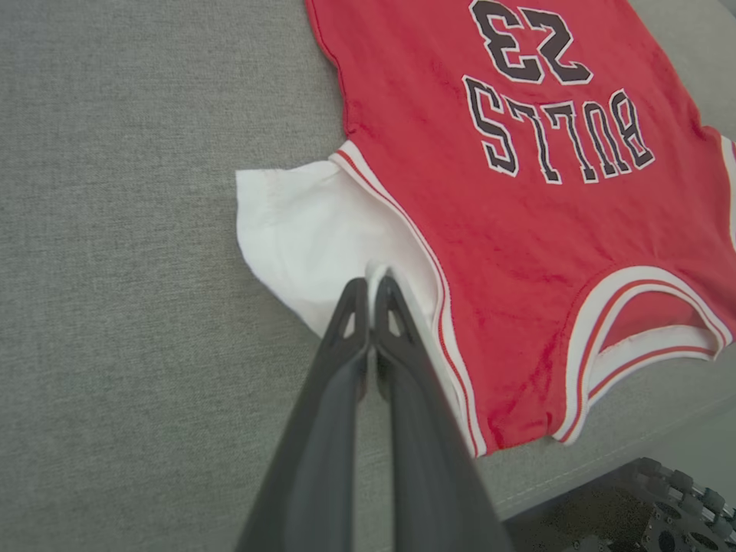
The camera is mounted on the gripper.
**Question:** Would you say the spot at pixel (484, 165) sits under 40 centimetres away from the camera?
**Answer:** yes

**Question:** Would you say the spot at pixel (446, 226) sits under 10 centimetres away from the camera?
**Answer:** no

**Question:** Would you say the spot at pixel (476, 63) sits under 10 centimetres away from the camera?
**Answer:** no

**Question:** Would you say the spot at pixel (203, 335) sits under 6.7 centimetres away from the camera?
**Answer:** no

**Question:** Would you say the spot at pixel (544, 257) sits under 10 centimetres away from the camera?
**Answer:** no

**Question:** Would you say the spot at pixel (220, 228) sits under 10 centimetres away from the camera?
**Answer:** no

